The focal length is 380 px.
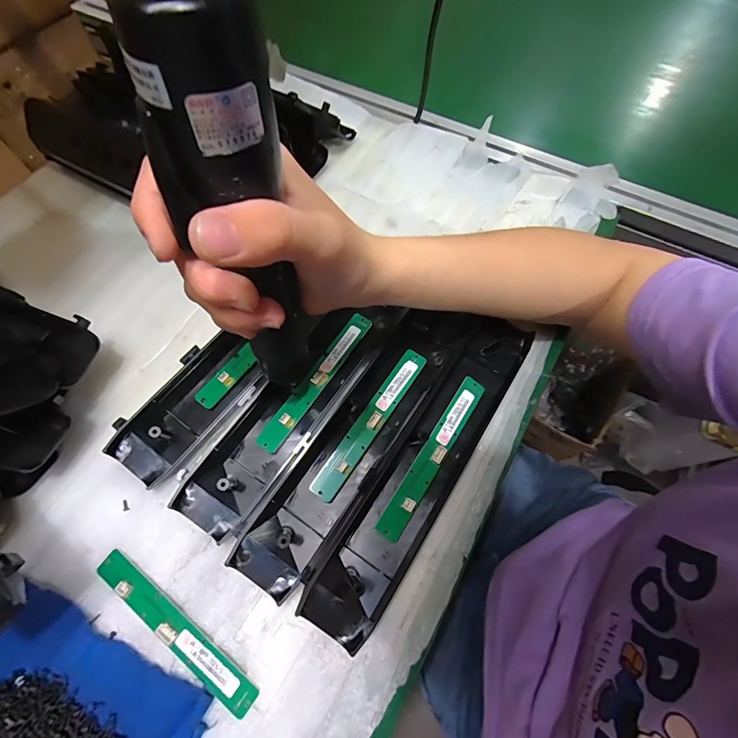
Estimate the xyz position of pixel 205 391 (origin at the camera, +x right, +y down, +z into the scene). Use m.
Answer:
(-0.133, 0.019, 0.312)

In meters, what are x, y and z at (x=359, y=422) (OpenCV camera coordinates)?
(-0.008, 0.042, 0.301)

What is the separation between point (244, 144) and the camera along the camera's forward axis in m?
0.119

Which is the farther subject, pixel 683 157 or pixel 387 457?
pixel 683 157

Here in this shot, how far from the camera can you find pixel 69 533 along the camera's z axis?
11.02 inches

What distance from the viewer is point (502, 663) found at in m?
0.348

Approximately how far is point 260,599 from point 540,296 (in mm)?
288

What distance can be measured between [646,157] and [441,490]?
111.4 centimetres

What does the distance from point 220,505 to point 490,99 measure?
4.276 feet

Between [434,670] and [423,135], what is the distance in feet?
1.931

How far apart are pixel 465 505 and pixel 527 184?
13.36 inches

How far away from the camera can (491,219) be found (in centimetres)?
39.1

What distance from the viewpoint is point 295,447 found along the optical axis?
0.301 metres

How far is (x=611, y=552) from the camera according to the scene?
0.298 metres

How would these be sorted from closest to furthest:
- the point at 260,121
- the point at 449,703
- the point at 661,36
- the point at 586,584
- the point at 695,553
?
the point at 260,121 < the point at 695,553 < the point at 586,584 < the point at 449,703 < the point at 661,36

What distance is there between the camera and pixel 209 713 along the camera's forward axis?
238mm

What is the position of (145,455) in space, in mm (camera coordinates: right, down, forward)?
(-172, 67, 293)

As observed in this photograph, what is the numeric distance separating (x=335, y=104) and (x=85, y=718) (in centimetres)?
61.0

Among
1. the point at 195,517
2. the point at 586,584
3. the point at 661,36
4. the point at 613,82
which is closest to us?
the point at 195,517

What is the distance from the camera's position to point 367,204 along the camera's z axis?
403mm

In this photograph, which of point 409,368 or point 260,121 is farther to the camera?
point 409,368

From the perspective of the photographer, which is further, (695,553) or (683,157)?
(683,157)

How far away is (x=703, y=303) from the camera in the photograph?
0.231m
